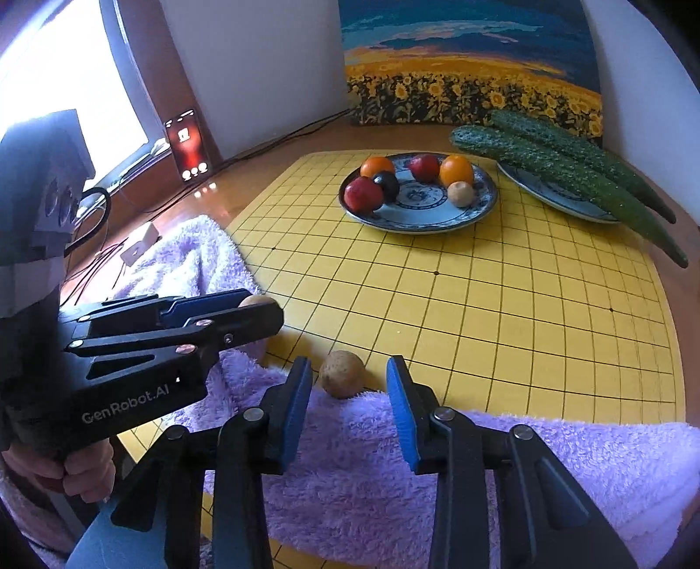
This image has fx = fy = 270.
Scanned at equal distance, which of the phone or the brown fruit at (341,374) would fill fewer pixels of a time-of-flight sensor's image?

the brown fruit

In the camera's image, would moving the phone straight to the right head it toward the brown fruit at (341,374)?

yes

If the arm carries something sideways from the brown fruit at (341,374) to the phone, which direction does it move across the picture, right or left?

left

Which would take less wrapping paper to cover completely, the phone or the brown fruit at (341,374)?

the brown fruit

If the gripper always grabs whichever remaining object is closest to the camera, would it grab the brown fruit at (341,374) later than the phone?

no

